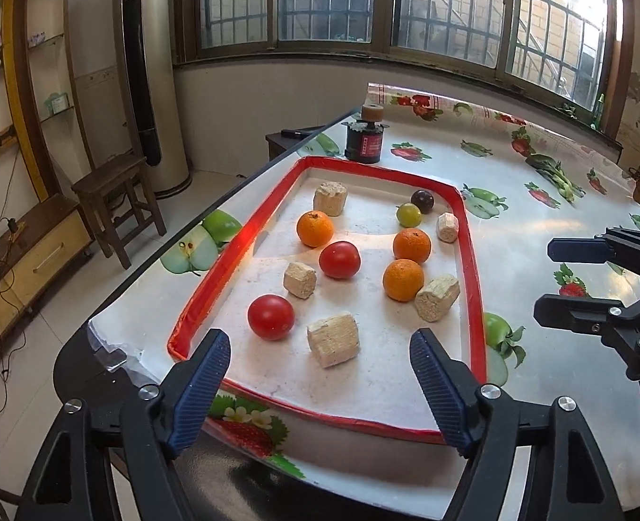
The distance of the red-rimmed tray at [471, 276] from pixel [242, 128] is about 1808 millimetres.
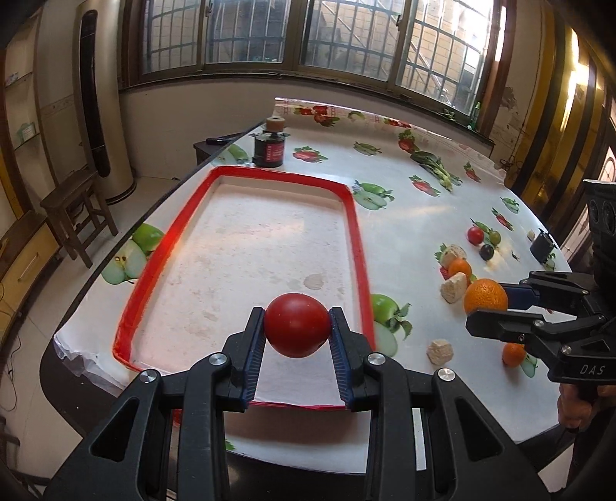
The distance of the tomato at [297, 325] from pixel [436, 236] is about 329 millimetres.
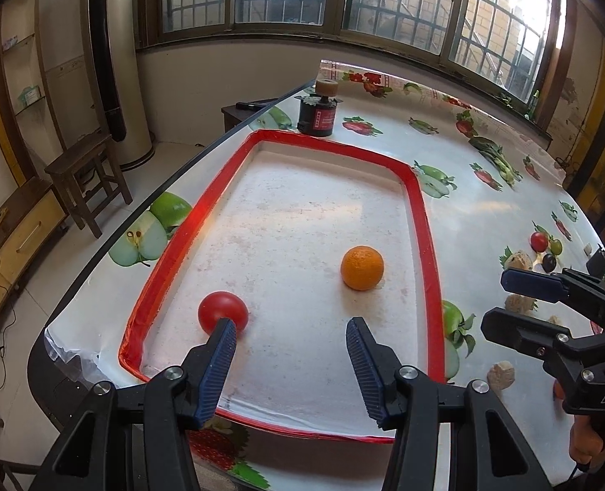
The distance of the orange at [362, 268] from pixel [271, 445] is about 137 millimetres.
